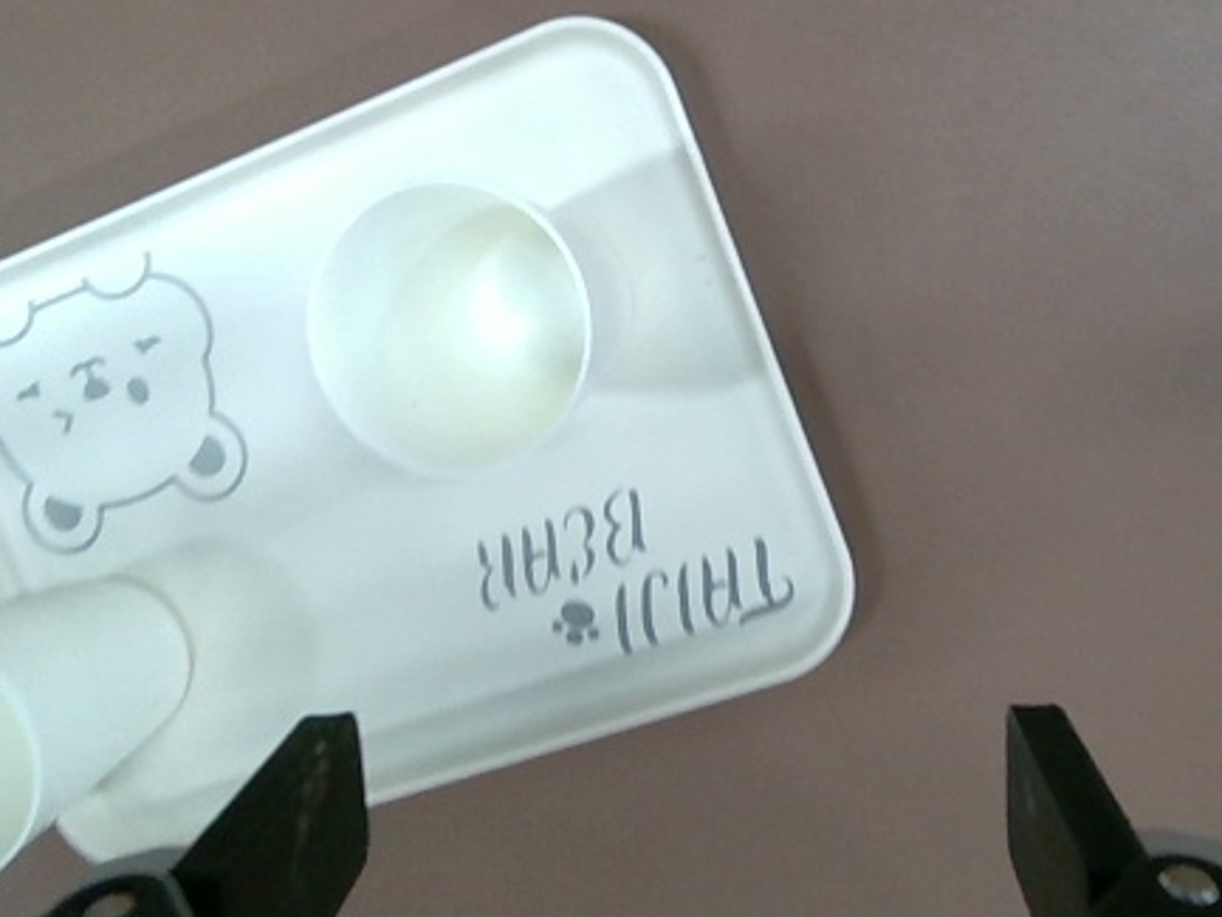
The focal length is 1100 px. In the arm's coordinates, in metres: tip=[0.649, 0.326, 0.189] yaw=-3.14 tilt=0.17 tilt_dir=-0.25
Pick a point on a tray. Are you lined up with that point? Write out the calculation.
Tray: pixel (698, 582)
Spot straight below the gripper: (818, 473)
Gap right in the picture ≈ -0.040 m
Gap up in the picture ≈ -0.038 m
Picture right, in the arm's axes = (cos(yaw), sin(yaw)) = (cos(-3.14), sin(-3.14)) = (-1.000, -0.002)
Picture up, in the arm's axes = (-sin(yaw), cos(yaw)) = (0.002, -1.000)
Move = gap right · picture right + gap up · picture up = -0.040 · (-1.000, -0.002) + (-0.038) · (0.002, -1.000) = (0.040, 0.038) m
Target = tip + move = (0.649, 0.326) + (0.040, 0.038) = (0.689, 0.364) m
Distance to move = √(0.040² + 0.038²) = 0.055 m
Lined up (within 0.02 m)? 0.055 ≥ 0.02, so no
